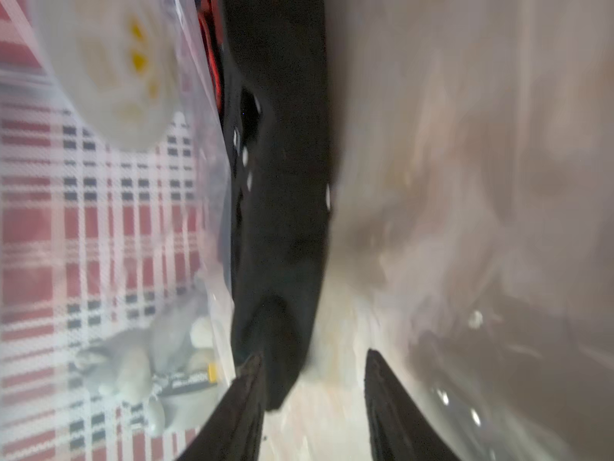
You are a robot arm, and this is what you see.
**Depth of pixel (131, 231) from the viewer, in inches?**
roughly 24.5 inches

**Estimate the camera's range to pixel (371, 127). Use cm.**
roughly 10.8 centimeters

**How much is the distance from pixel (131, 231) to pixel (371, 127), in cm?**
roughly 68.4 centimeters

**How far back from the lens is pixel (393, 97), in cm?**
roughly 9.6 centimeters

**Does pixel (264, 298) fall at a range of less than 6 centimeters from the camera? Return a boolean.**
false

